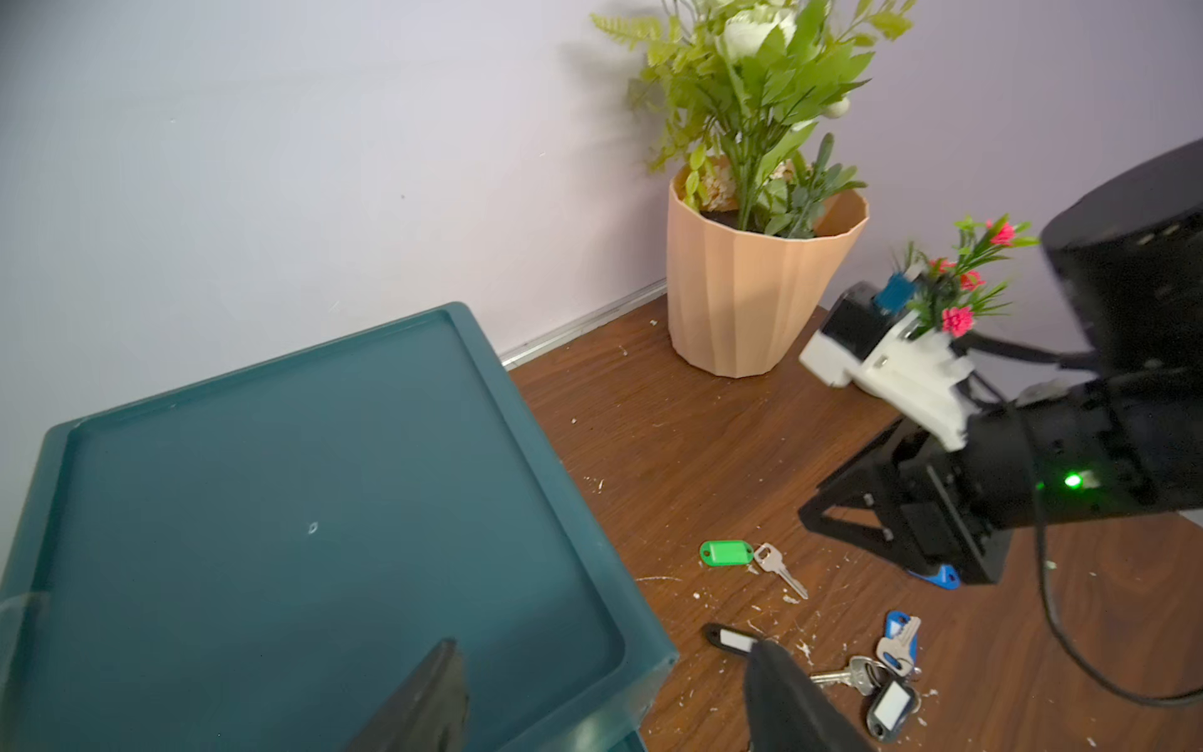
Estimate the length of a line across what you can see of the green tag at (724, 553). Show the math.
Physical size: about 4.8 cm
Opposite edges: (699, 554), (752, 552)
Apparent size = sqrt((752 - 699)^2 + (554 - 552)^2) = 53 px
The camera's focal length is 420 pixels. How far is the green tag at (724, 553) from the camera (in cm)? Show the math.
Distance from the camera = focal length * physical size / apparent size = 420 * 4.8 / 53 = 38.0 cm
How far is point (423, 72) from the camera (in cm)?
31.9
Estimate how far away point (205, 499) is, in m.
0.16
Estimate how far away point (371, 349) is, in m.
0.21
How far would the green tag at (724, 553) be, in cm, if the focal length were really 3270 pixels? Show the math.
Distance from the camera = focal length * physical size / apparent size = 3270 * 4.8 / 53 = 296.2 cm
